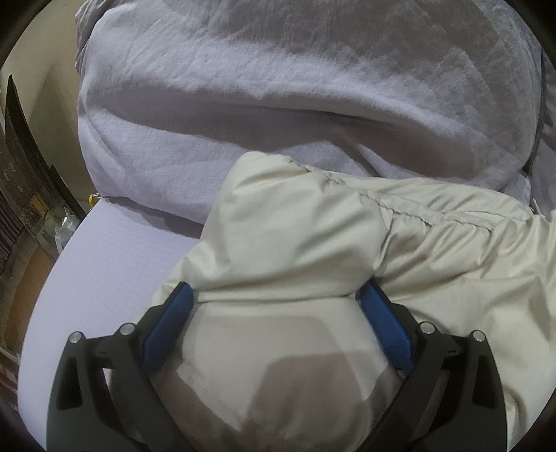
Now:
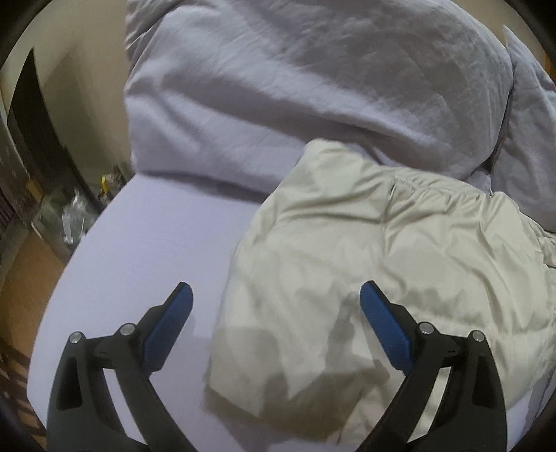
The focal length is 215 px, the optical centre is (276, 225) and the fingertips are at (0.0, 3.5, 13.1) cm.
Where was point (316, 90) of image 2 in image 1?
[250, 64]
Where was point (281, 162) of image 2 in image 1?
[212, 184]
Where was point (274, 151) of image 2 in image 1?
[201, 169]
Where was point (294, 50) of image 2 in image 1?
[219, 17]
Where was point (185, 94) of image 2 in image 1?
[106, 110]
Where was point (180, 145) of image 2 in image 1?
[110, 171]
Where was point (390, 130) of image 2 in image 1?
[385, 111]
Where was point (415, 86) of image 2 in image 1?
[419, 35]
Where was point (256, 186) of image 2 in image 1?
[189, 218]
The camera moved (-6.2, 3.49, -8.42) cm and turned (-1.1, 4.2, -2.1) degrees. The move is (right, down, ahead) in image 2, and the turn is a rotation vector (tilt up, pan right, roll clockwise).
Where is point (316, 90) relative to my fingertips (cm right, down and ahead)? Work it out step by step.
Match in image 1: (250, 64)
Lens distortion: too large to triangulate
Depth ~ 18.7 cm
Right of the camera ~ 4.0 cm
Down from the camera ~ -13.9 cm
From the fingertips = (right, down, depth) - fingertips = (4.0, -13.9, 18.7) - (0.0, 3.5, 13.1) = (4.0, -17.4, 5.6) cm
Is that point where the fingertips would close? no
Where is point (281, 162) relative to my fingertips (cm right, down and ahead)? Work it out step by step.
Match in image 1: (212, 184)
Lens distortion: small
Without the rotation = (212, 184) rotated by (1.1, -4.2, 2.1) degrees = (196, 176)
Disparity in x = 196 - 281 = -85 px
Pixels from centre = 196 - 276 = -80 px
Depth = (focal length * move right - pixels from centre * move ahead) / disparity = (215 * (-6.2) - (-80) * (-8.42)) / (-85) = (-1333 - 673.6) / (-85) = -2006.6 / (-85) = 23.6 cm
Right of the camera ~ 0.6 cm
Down from the camera ~ -7.1 cm
From the fingertips = (right, down, depth) - fingertips = (0.6, -7.1, 23.6) - (0.0, 3.5, 13.1) = (0.6, -10.6, 10.5) cm
Is that point where the fingertips would close? no
